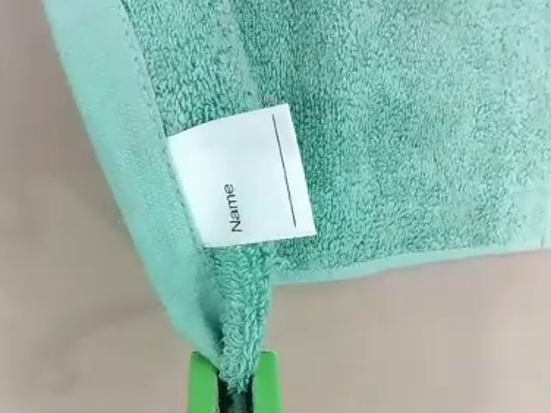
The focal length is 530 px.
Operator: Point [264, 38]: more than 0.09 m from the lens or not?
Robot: yes
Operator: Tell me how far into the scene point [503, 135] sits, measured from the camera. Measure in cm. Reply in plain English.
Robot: Point [503, 135] lies at roughly 25.5 cm from the camera.
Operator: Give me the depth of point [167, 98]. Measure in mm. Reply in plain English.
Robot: Point [167, 98] is at a depth of 133 mm.
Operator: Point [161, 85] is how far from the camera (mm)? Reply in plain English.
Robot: Relative to the camera, point [161, 85] sits at a depth of 133 mm.
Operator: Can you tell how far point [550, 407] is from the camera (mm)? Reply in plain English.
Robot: Measured from the camera, point [550, 407] is 340 mm away.
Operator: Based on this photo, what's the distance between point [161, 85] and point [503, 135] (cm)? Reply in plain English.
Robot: Straight-line distance, point [161, 85] to point [503, 135]: 19.0 cm.
